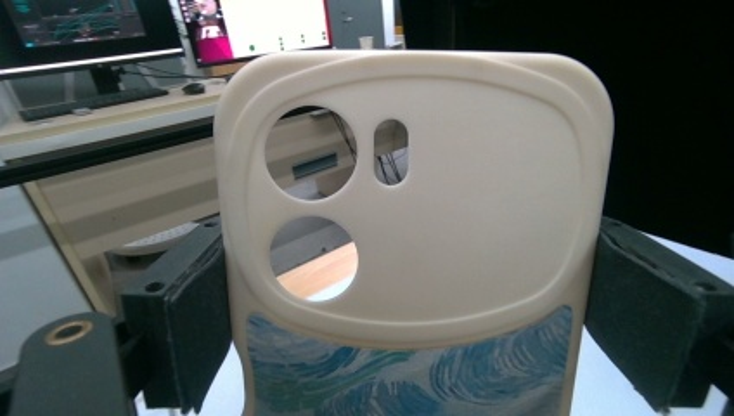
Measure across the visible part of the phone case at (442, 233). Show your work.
Physical size ≈ 8.0 cm
Opposite edges: (224, 233), (596, 233)
Size in pixels = 596 − 224 = 372 px
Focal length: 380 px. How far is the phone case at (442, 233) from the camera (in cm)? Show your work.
Distance from the camera = focal length × physical size ÷ size in pixels = 380 × 8.0 ÷ 372 = 8.2 cm
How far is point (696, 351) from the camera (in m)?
0.07
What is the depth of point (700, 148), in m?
0.84
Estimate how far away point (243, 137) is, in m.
0.07
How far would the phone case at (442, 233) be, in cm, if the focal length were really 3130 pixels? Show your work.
Distance from the camera = focal length × physical size ÷ size in pixels = 3130 × 8.0 ÷ 372 = 67.3 cm
